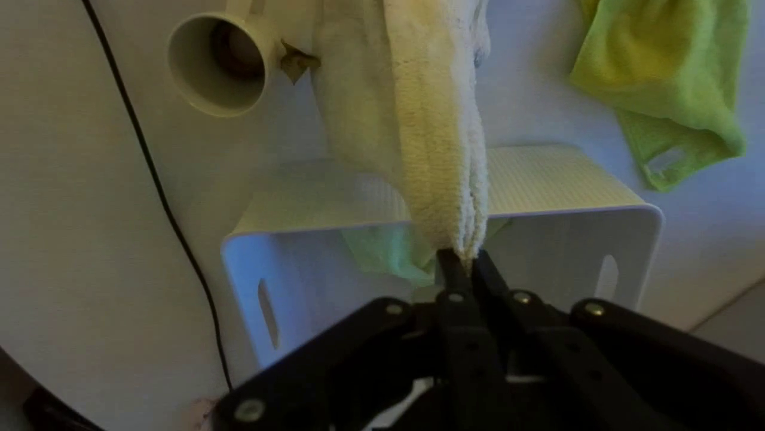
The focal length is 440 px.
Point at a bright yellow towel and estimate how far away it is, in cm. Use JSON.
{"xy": [663, 66], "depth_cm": 40.4}
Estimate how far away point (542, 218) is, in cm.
54.2
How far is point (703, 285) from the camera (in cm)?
61.3
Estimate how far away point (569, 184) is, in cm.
40.5
